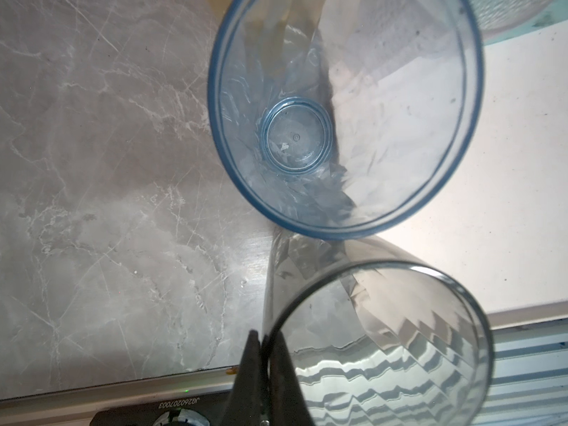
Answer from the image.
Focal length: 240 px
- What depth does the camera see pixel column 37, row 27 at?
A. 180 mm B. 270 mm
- A.
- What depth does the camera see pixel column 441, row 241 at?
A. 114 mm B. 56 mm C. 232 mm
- C.
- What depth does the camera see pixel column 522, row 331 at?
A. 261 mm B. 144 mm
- A.
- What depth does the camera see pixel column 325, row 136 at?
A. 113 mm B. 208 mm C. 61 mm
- B.
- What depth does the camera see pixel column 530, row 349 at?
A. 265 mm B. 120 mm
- A.
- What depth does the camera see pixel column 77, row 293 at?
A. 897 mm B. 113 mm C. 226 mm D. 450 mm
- C.
